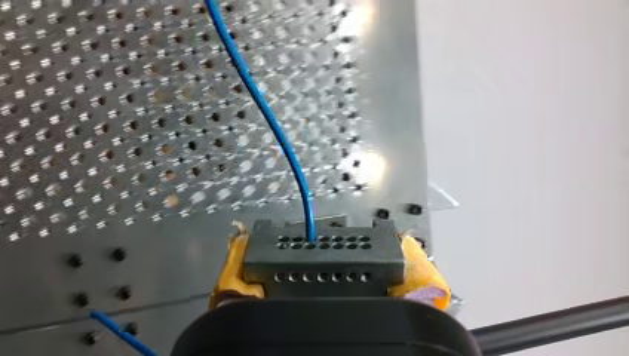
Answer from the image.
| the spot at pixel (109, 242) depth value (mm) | 338 |
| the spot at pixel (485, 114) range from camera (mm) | 396 |
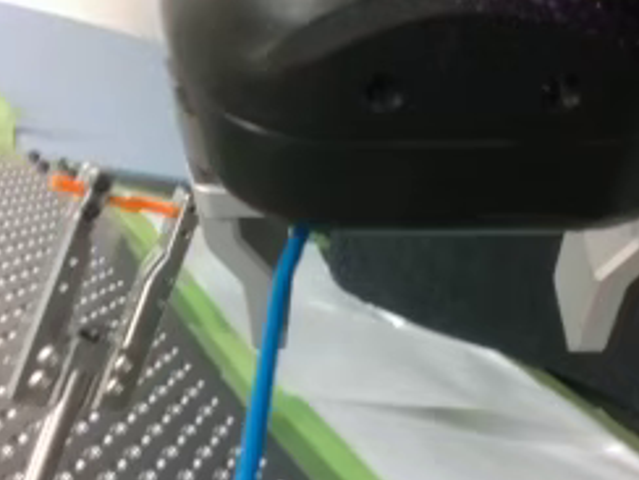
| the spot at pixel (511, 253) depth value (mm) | 834 |
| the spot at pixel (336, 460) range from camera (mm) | 456 |
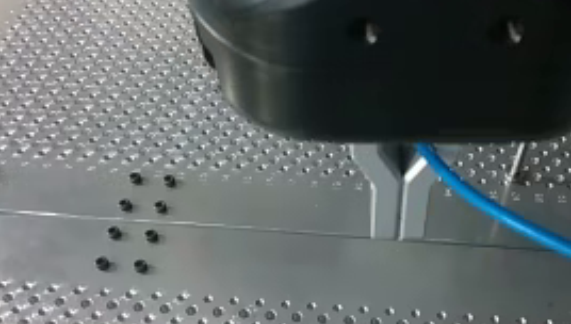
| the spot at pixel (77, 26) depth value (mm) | 752 |
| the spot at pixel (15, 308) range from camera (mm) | 509 |
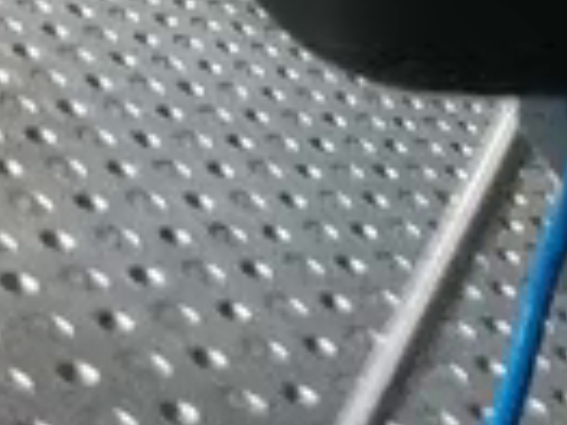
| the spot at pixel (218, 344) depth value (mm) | 280 |
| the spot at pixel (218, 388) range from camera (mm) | 267 |
